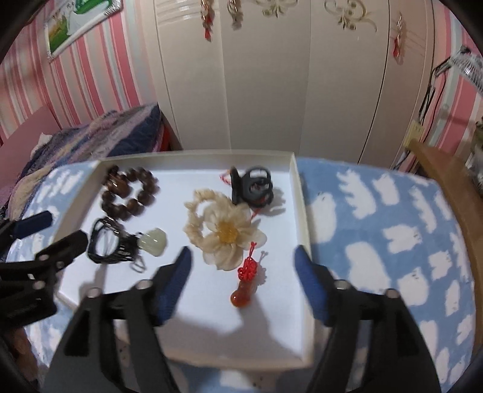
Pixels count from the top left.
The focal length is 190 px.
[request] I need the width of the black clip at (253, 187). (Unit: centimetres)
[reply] 4.4 cm.
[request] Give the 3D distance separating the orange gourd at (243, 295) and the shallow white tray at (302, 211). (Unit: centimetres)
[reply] 10.0 cm.
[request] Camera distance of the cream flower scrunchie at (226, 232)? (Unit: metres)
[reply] 0.177 m.
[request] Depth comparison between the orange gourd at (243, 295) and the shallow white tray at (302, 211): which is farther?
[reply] The shallow white tray.
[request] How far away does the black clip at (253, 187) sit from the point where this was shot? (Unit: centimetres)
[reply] 20.1 cm.
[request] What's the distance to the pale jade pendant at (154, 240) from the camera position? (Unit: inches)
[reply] 7.4 in.
